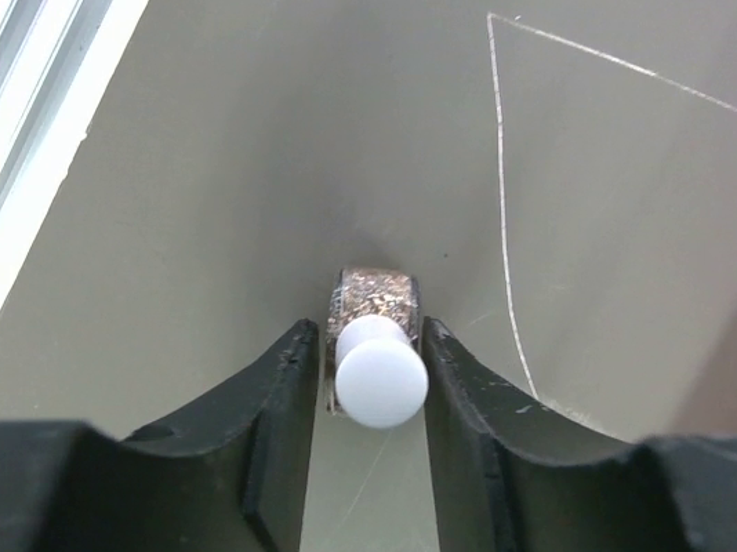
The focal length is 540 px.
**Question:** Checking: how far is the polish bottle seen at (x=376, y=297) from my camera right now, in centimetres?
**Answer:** About 12.2 cm.

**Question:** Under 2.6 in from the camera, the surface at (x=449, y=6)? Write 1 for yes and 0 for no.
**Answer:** 0

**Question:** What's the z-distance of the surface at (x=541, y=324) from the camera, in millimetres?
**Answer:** About 158 mm.

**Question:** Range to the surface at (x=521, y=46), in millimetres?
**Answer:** About 153 mm.

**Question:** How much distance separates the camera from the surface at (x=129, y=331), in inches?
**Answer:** About 6.0 in.

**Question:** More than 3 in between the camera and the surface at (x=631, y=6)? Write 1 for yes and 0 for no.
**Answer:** 1

